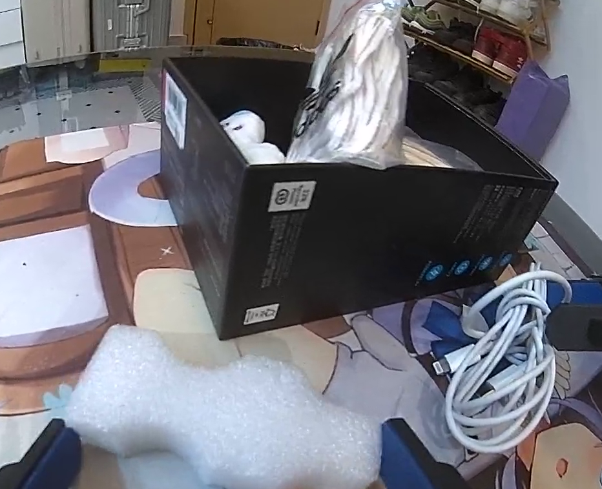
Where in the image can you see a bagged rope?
(360,77)

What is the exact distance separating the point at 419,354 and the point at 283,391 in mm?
81

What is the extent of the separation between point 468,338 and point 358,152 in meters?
0.12

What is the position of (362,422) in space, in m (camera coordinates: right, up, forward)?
(0.020, -0.052, 0.110)

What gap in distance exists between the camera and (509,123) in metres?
1.29

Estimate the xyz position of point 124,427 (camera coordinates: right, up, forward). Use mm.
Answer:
(-47, -49, 91)

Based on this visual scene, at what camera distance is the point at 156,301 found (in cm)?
15.2

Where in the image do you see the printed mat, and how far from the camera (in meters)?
(38, 285), 0.142 meters

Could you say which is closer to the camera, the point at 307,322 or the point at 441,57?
the point at 307,322

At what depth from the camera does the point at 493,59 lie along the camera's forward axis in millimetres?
1310

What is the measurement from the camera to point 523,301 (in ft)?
0.51

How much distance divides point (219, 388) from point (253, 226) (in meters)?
0.05

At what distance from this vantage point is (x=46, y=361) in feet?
0.38

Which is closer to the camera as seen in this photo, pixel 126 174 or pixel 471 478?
pixel 471 478

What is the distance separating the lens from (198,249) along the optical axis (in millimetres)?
154

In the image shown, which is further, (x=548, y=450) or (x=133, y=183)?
(x=133, y=183)

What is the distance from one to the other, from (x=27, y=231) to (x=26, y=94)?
9.81 inches

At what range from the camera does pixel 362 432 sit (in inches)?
4.21

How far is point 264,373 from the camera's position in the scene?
4.39 inches

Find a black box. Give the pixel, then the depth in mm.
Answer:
[360,231], 136 mm
